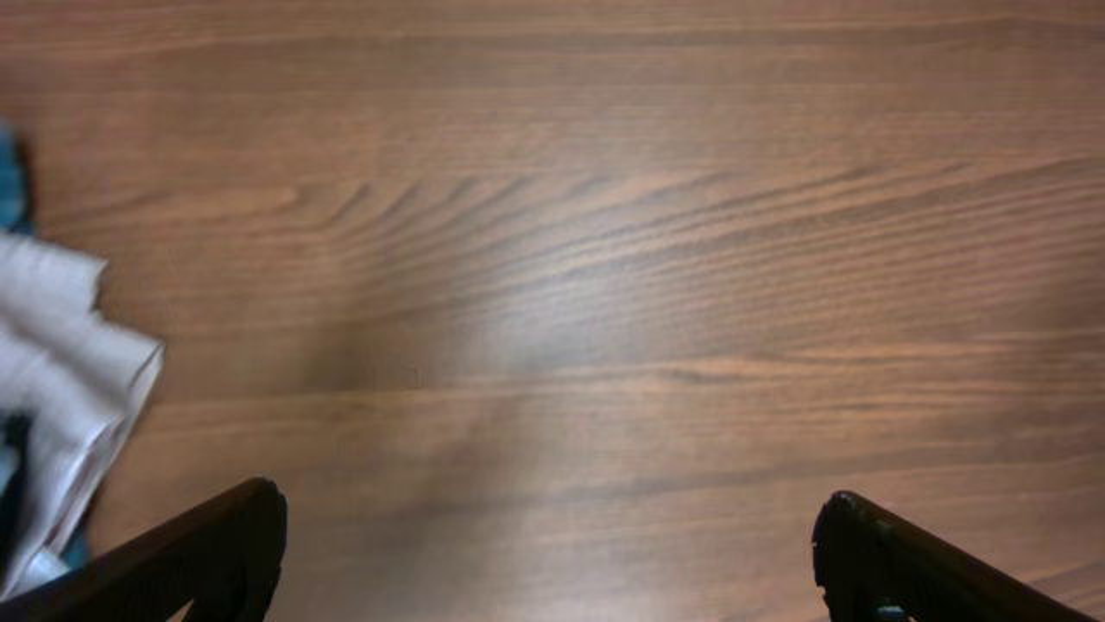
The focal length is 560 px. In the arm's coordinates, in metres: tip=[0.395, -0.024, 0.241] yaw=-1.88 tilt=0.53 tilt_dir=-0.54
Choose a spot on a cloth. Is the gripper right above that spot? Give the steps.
Cloth: at (97, 356)
Spot straight below the gripper: (497, 391)
Gap right in the picture ≈ -0.211 m
Gap up in the picture ≈ 0.019 m
Picture right, in the arm's axes = (cos(yaw), sin(yaw)) = (cos(-1.88), sin(-1.88)) = (-0.304, -0.953)
Picture up, in the arm's axes = (-sin(yaw), cos(yaw)) = (0.953, -0.304)
Move = gap right * picture right + gap up * picture up = -0.211 * (-0.304, -0.953) + 0.019 * (0.953, -0.304) = (0.082, 0.195) m
Target = tip + move = (0.395, -0.024) + (0.082, 0.195) = (0.477, 0.171) m
Length of the move = sqrt(0.082^2 + 0.195^2) = 0.212 m
Lined up (within 0.02 m)? 0.212 >= 0.02, so no
